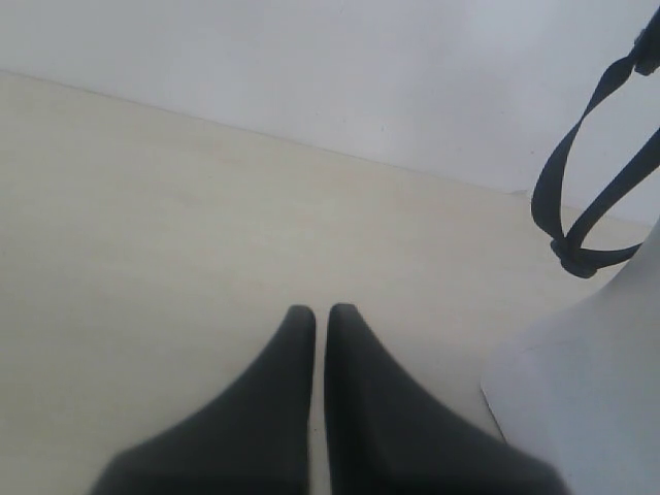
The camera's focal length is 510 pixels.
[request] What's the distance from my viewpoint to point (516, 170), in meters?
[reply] 0.708 m.
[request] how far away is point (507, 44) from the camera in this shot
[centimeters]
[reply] 60.0 cm.
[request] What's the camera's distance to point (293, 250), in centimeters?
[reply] 46.4 cm.
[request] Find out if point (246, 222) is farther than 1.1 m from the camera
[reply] No.
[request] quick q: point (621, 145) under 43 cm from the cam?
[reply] No.
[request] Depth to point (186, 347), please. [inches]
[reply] 13.4 in.
